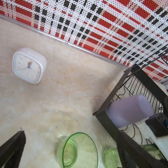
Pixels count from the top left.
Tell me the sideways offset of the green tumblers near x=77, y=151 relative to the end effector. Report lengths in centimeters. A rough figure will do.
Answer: Right 2 centimeters
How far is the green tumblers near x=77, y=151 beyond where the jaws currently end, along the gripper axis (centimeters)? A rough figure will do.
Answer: About 10 centimeters
